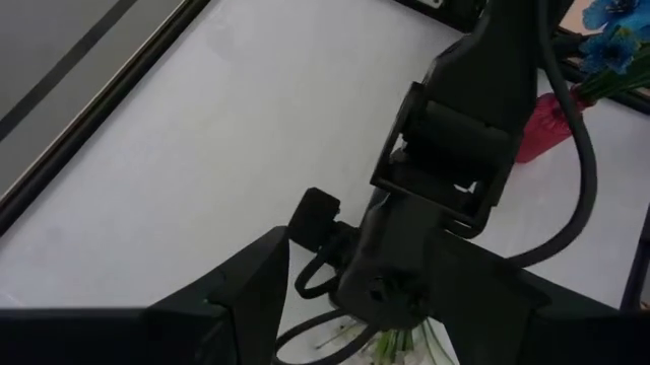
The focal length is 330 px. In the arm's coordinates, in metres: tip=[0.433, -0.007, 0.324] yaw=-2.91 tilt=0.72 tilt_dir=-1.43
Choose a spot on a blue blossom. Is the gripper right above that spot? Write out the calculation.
Blue blossom: pixel (607, 50)
Going straight down, the gripper lands at: (317, 294)
Offset right in the image ≈ 0.180 m
Offset up in the image ≈ 0.140 m
Image right, in the arm's axes = (cos(yaw), sin(yaw)) = (cos(-2.91), sin(-2.91)) = (-0.973, -0.230)
Image up, in the arm's axes = (-sin(yaw), cos(yaw)) = (0.230, -0.973)
Move = offset right × image right + offset up × image up = 0.180 × (-0.973, -0.230) + 0.140 × (0.230, -0.973) = (-0.143, -0.178) m
Goal = tip + move = (0.433, -0.007) + (-0.143, -0.178) = (0.290, -0.185) m
Length of the move = √((-0.143)² + (-0.178)²) = 0.228 m
Lined up (within 0.02 m)? 0.228 ≥ 0.02, so no
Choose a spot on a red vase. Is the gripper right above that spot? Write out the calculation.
Red vase: pixel (546, 131)
Going straight down, the gripper lands at: (317, 294)
Offset right in the image ≈ 0.275 m
Offset up in the image ≈ 0.185 m
Image right, in the arm's axes = (cos(yaw), sin(yaw)) = (cos(-2.91), sin(-2.91)) = (-0.973, -0.230)
Image up, in the arm's axes = (-sin(yaw), cos(yaw)) = (0.230, -0.973)
Move = offset right × image right + offset up × image up = 0.275 × (-0.973, -0.230) + 0.185 × (0.230, -0.973) = (-0.225, -0.243) m
Goal = tip + move = (0.433, -0.007) + (-0.225, -0.243) = (0.208, -0.250) m
Length of the move = √((-0.225)² + (-0.243)²) = 0.331 m
Lined up (within 0.02 m)? 0.331 ≥ 0.02, so no
